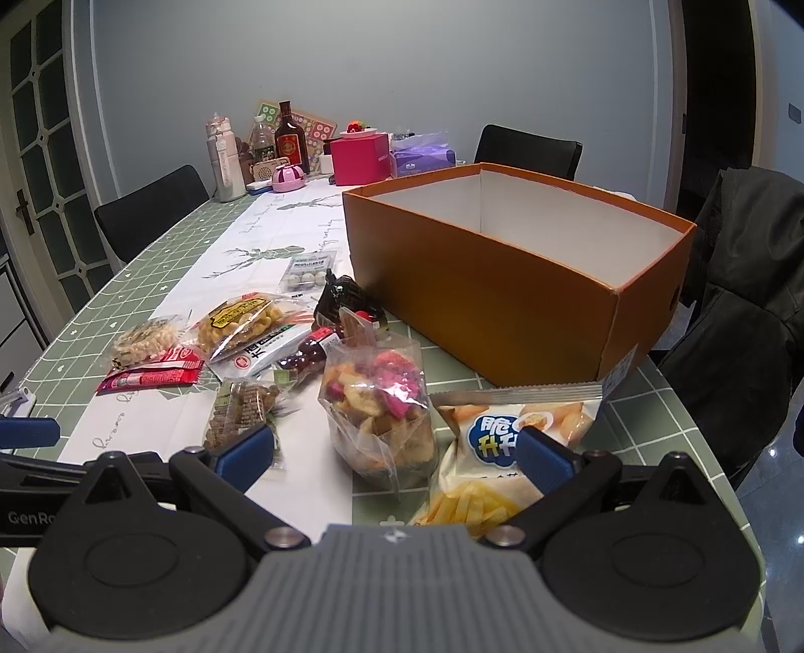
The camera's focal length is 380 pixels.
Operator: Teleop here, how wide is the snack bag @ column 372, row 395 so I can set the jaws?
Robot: ~0.060 m
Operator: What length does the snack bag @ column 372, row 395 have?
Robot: ~0.111 m
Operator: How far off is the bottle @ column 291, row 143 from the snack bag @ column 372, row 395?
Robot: ~1.076 m
